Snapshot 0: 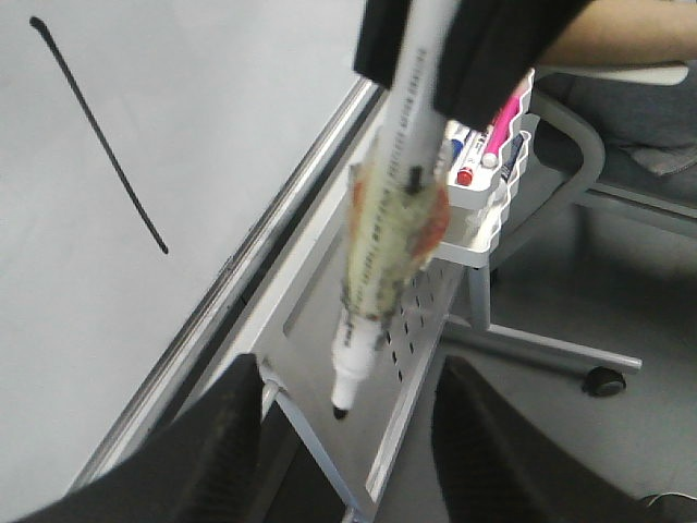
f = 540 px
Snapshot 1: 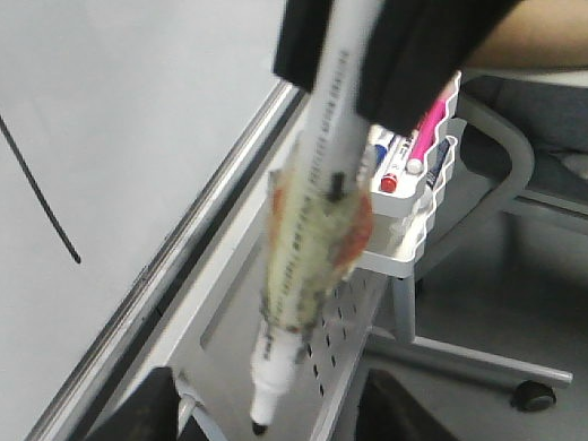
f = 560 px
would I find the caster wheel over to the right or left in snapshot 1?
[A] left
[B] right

[B]

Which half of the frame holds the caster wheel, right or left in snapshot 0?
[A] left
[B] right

[B]

